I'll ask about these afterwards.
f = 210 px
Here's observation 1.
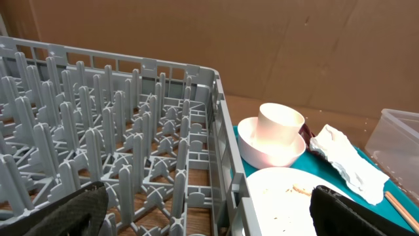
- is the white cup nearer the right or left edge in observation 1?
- Right
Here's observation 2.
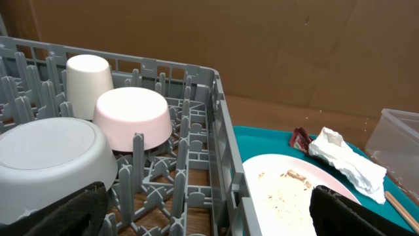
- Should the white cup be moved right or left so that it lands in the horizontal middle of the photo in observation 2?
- Right
